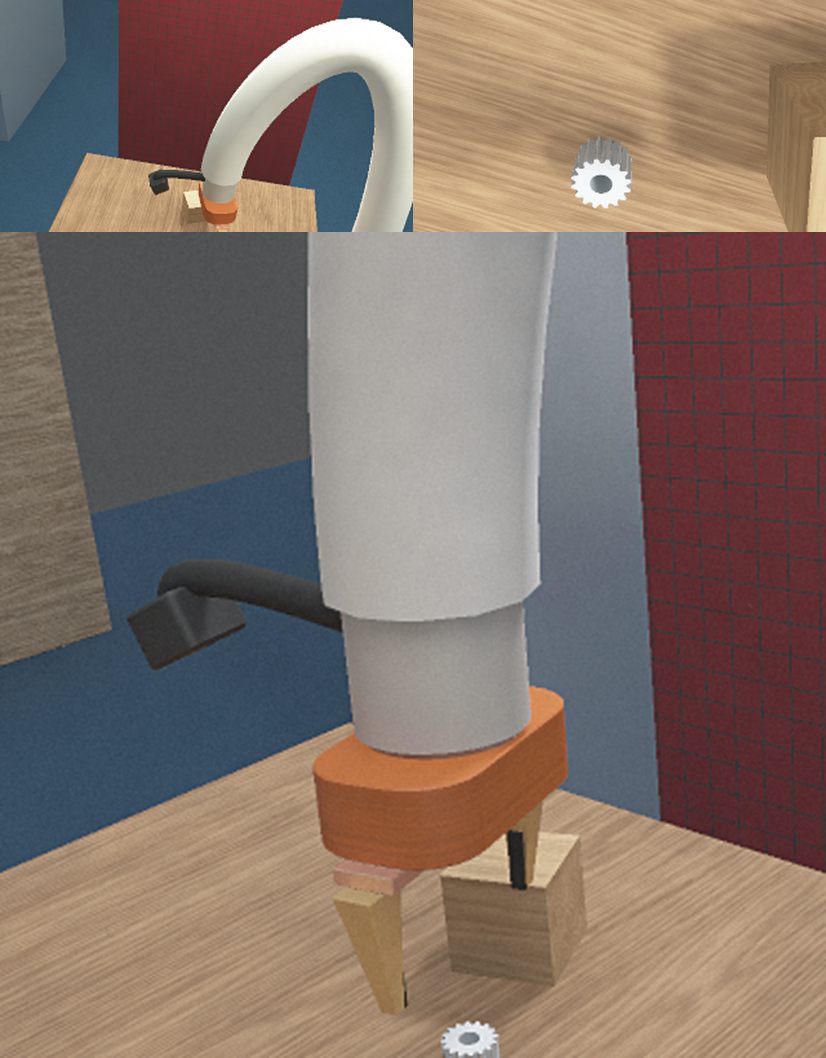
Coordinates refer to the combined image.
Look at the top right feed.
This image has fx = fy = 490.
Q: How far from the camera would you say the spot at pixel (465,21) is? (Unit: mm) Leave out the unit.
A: 155
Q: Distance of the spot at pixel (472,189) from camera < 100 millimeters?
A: No
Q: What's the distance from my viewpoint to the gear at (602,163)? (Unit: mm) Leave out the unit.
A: 163
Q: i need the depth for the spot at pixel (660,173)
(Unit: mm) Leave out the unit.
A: 182
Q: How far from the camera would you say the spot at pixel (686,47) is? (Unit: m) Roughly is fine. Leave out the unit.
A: 0.16
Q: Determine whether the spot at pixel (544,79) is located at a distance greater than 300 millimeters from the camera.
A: No
